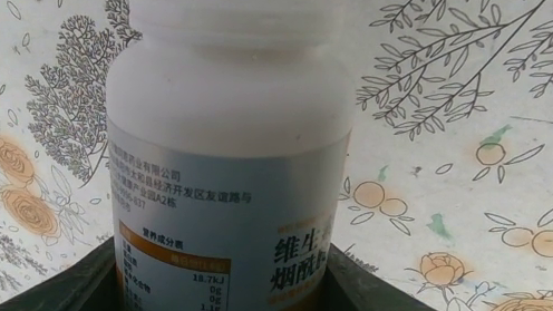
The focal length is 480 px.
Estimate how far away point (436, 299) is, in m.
0.198
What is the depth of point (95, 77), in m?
0.191
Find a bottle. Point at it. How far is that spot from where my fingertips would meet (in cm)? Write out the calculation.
Where the fingertips would meet: pixel (219, 238), depth ~ 14.9 cm
Bottle: pixel (232, 91), depth ~ 7.9 cm
Ahead = object depth - fingertip depth = 7.9 - 14.9 = -7.0 cm
Right of the fingertips ~ 0.3 cm
Down from the fingertips ~ -3.3 cm
Total distance = sqrt(ahead**2 + right**2 + down**2) = sqrt((-7.0)**2 + 0.3**2 + (-3.3)**2) = 7.7 cm
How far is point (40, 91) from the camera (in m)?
0.209
